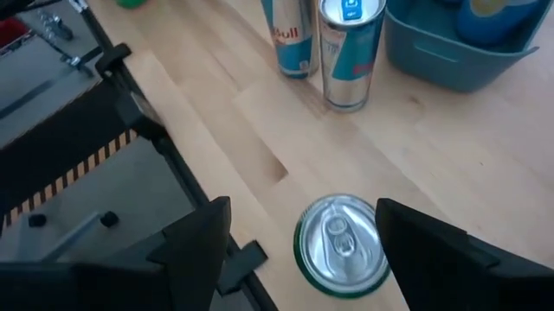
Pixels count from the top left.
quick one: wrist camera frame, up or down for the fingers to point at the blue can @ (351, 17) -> up
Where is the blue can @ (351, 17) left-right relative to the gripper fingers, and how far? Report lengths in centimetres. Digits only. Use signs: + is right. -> 4.7
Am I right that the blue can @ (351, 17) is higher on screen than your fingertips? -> yes
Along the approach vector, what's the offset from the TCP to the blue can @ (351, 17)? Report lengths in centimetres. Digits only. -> 14.6
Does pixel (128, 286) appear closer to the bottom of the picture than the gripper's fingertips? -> yes
